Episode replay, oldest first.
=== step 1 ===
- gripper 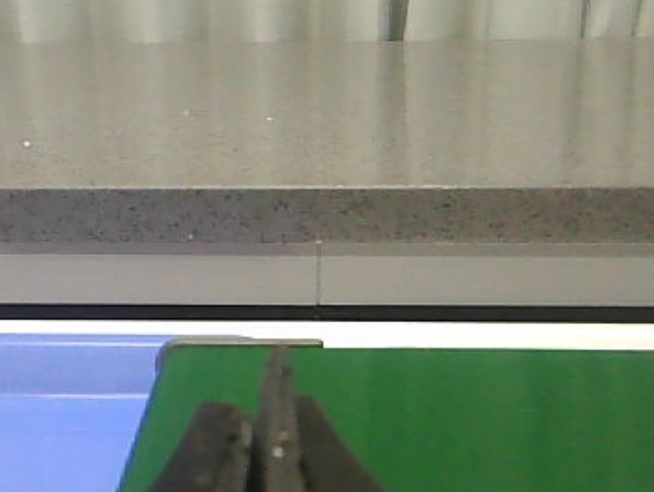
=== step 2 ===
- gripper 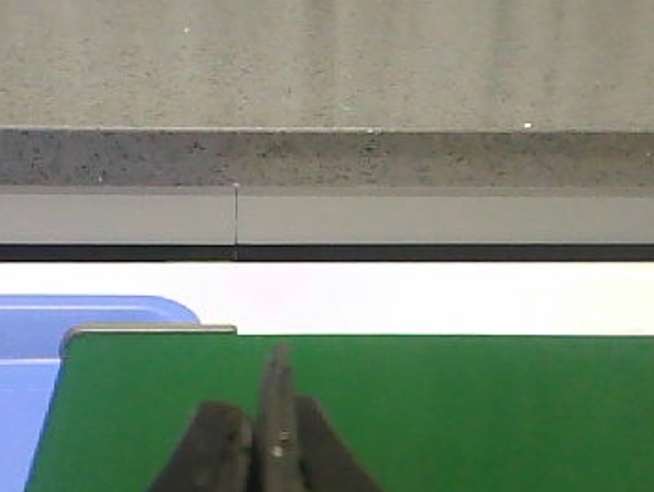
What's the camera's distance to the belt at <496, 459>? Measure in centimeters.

roughly 36 cm

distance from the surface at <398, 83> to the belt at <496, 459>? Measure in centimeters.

roughly 33 cm

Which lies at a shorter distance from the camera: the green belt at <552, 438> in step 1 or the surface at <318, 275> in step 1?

the green belt at <552, 438> in step 1

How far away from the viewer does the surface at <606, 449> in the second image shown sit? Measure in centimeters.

roughly 36 cm

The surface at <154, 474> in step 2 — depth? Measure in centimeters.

roughly 34 cm

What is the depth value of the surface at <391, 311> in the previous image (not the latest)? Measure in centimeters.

roughly 64 cm

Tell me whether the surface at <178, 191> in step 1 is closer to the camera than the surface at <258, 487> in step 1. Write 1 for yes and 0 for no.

0

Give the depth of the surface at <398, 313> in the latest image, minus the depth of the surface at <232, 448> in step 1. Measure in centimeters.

46 cm

